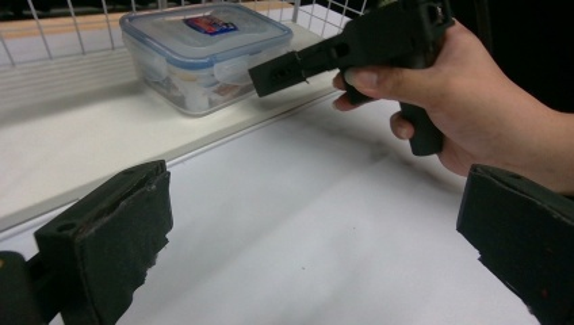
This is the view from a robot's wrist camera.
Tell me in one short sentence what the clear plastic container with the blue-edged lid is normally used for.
It is normally used to store food or small items with the lid sealed shut.
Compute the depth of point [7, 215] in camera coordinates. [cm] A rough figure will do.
approx. 15 centimetres
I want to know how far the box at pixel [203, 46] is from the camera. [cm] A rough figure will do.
approx. 22 centimetres
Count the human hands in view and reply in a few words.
One hand
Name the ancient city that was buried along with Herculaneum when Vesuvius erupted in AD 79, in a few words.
Pompeii
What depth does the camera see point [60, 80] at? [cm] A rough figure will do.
approx. 24 centimetres
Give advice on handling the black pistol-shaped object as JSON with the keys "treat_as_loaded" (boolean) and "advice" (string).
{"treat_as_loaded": true, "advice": "Do not grasp it or touch the trigger; leave it to a person and stay out of the line of the muzzle."}
